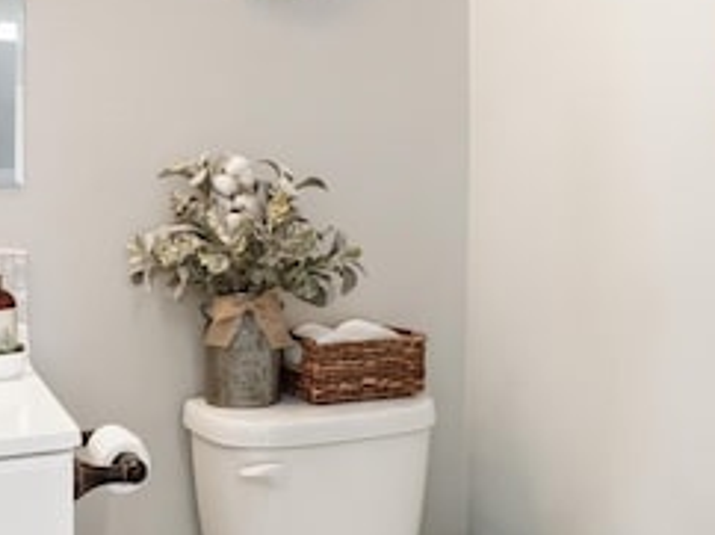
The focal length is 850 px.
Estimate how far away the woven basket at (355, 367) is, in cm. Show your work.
Opposite edges: (283, 373), (426, 361)
True span ≈ 25.4 cm
Span in pixels = √((426 - 283)² + (373 - 361)²) = 144 px
Depth = focal length · true span / span in pixels = 850 · 25.4 / 144 = 149.9 cm
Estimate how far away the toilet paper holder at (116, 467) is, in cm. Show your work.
Opposite edges: (73, 464), (150, 464)
True span ≈ 10.6 cm
Span in pixels = 150 - 73 = 77 px
Depth = focal length · true span / span in pixels = 850 · 10.6 / 77 = 117.0 cm
